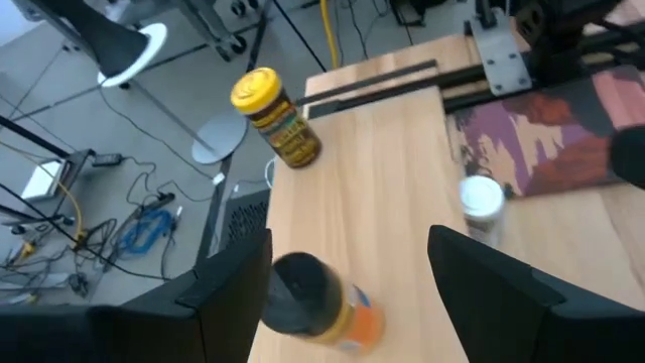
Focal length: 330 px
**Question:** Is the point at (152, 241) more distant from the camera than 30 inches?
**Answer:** yes

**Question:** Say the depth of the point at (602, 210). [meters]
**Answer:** About 0.361 meters.

